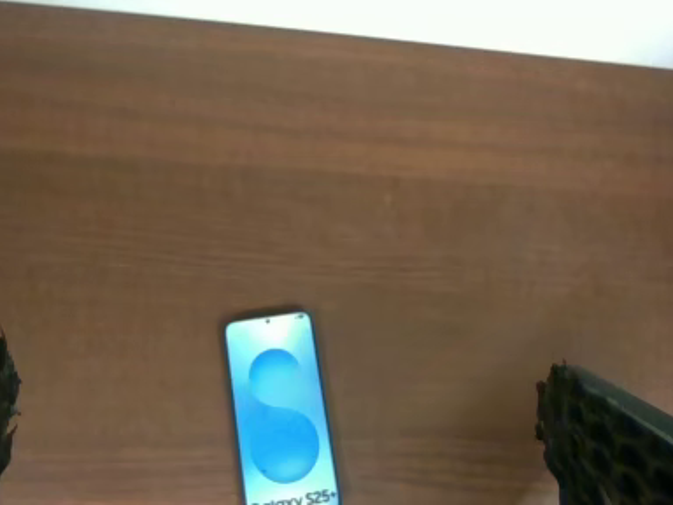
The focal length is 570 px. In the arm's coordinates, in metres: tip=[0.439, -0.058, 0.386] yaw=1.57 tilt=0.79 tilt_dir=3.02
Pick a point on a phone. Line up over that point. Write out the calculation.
Phone: pixel (284, 451)
Going straight down, the gripper lands at: (223, 385)
Offset right in the image ≈ 0.050 m
Offset up in the image ≈ -0.049 m
Image right, in the arm's axes = (cos(yaw), sin(yaw)) = (cos(1.57), sin(1.57)) = (0.001, 1.000)
Image up, in the arm's axes = (-sin(yaw), cos(yaw)) = (-1.000, 0.001)
Move = offset right × image right + offset up × image up = 0.050 × (0.001, 1.000) + (-0.049) × (-1.000, 0.001) = (0.049, 0.050) m
Goal = tip + move = (0.439, -0.058) + (0.049, 0.050) = (0.488, -0.008) m
Distance to move = √(0.049² + 0.050²) = 0.070 m
Lined up to begin with (within 0.02 m)? 0.070 ≥ 0.02, so no
